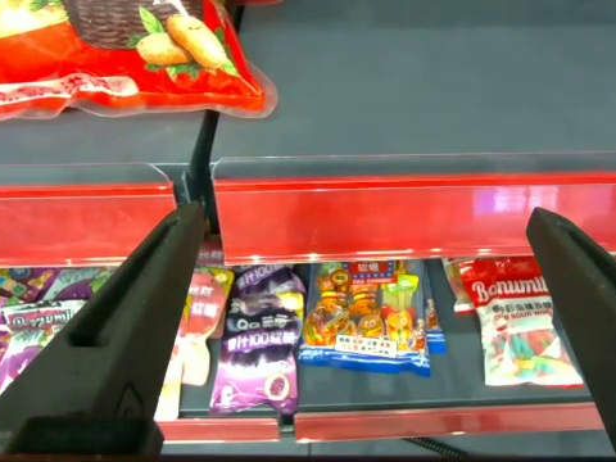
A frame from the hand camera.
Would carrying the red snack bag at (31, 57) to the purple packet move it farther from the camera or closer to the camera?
Farther
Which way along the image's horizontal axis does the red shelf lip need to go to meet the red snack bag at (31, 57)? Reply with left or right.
Left
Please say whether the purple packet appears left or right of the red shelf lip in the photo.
Left
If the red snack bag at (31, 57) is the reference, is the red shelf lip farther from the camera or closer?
Farther
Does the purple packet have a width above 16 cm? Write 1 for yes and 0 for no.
0
